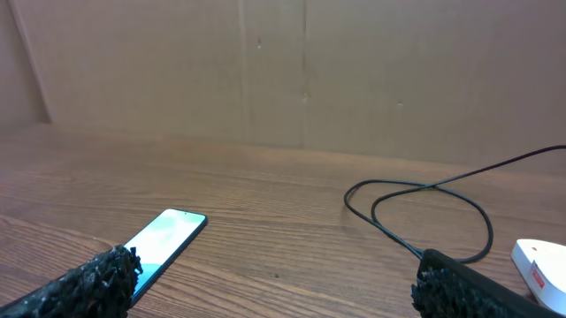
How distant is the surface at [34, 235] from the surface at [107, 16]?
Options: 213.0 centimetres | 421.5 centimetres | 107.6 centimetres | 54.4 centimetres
54.4 centimetres
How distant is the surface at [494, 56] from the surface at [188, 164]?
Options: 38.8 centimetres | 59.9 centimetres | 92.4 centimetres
59.9 centimetres
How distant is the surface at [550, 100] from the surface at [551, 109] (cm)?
1.7 centimetres
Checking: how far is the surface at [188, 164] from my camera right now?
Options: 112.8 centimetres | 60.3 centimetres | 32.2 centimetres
60.3 centimetres
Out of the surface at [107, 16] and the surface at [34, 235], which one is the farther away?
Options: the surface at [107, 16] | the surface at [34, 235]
the surface at [107, 16]
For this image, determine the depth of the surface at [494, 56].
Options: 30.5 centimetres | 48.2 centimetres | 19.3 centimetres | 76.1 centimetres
48.2 centimetres
